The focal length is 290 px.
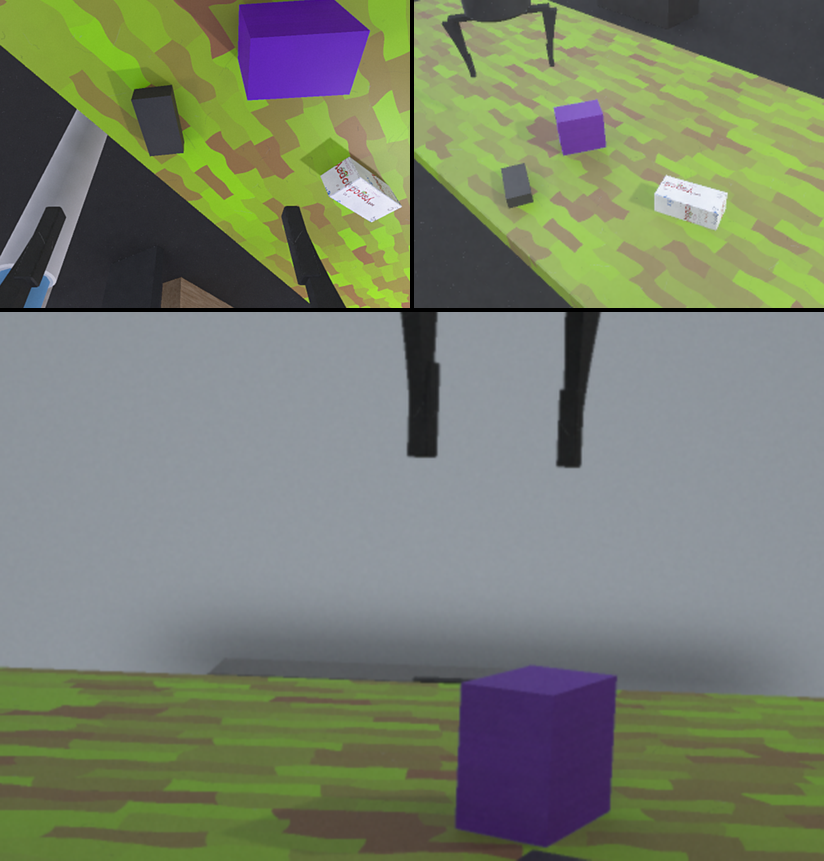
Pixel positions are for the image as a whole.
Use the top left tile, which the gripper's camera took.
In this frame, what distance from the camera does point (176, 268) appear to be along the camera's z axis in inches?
86.30

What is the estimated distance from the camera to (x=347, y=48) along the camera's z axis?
16.8cm

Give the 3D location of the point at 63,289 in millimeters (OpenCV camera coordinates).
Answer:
(-1155, 1102, 2409)

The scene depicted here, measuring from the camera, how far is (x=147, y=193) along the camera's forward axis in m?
1.591

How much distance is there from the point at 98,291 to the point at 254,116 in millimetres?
2640

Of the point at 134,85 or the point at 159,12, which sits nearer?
the point at 159,12

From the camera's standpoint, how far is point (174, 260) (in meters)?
2.109

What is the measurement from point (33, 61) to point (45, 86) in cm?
103.9

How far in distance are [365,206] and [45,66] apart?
1.121 ft

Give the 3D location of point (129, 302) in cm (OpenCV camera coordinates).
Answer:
(-45.8, 90.0, 179.4)

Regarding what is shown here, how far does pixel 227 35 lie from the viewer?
0.221m

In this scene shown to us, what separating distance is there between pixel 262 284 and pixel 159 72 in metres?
2.516

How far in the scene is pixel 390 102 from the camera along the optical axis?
267 mm

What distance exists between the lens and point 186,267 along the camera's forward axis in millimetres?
2188

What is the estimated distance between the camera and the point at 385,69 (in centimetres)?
24.4
